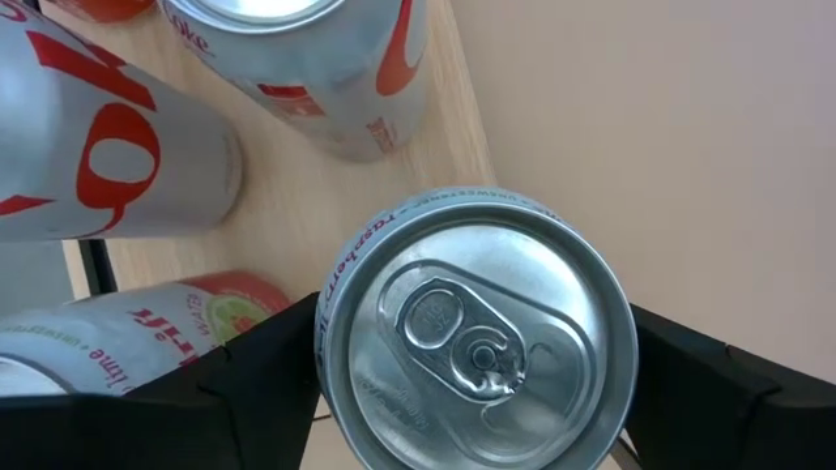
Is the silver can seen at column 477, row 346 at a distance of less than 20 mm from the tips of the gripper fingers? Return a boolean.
False
